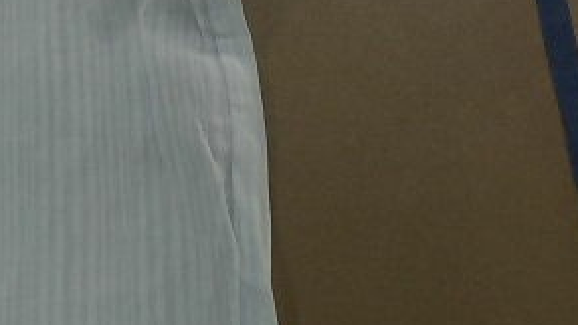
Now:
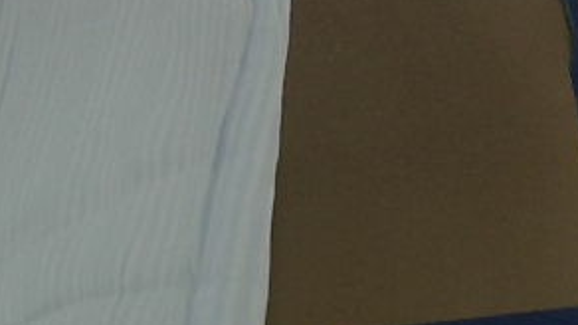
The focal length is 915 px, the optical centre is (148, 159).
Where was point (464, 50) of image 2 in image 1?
out of view
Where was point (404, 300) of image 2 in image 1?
out of view
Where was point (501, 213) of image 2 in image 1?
out of view
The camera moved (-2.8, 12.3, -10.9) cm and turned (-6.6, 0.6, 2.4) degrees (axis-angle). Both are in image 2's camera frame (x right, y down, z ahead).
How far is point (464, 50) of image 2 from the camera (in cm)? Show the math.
Match in image 1: out of view, so can't triangulate
Estimated depth ~ 37.7 cm
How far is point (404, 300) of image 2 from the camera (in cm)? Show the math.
Match in image 1: out of view, so can't triangulate
Estimated depth ~ 36.2 cm
